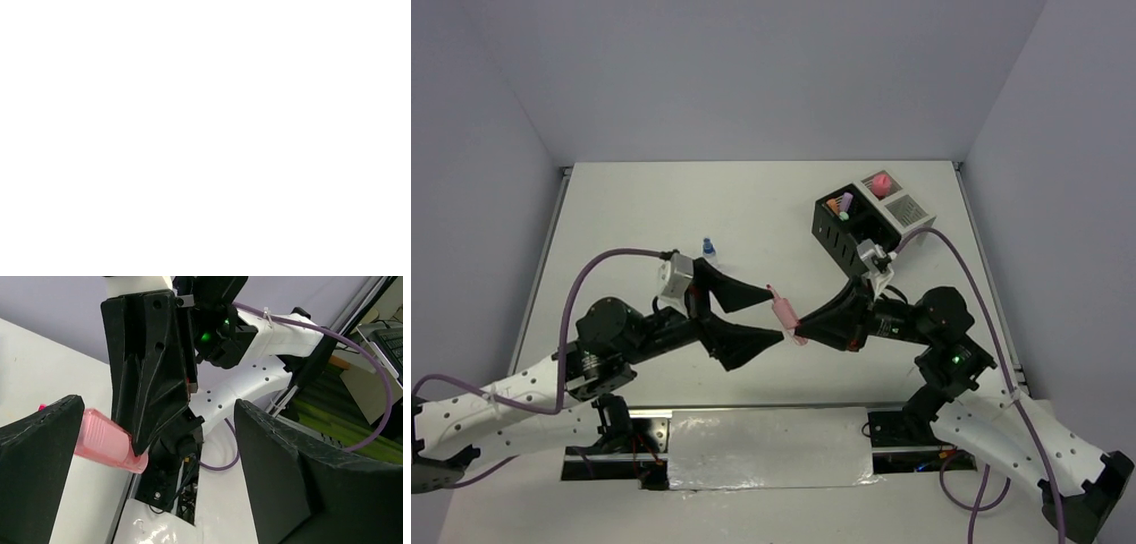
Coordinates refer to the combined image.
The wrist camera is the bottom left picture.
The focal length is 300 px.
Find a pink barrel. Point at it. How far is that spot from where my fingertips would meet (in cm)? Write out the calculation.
Where the fingertips would meet: at (155, 405), depth ≈ 14.9 cm
Pink barrel: at (104, 441), depth ≈ 17.3 cm
Forward = object depth − fingertip depth = 17.3 − 14.9 = 2.4 cm
Right of the fingertips ≈ -3.1 cm
Down from the fingertips ≈ 2.4 cm
Total distance = √(forward² + right² + down²) = √(2.4² + (-3.1)² + 2.4²) = 4.6 cm
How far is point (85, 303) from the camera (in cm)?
75.5
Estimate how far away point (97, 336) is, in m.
0.801
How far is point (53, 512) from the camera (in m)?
0.118
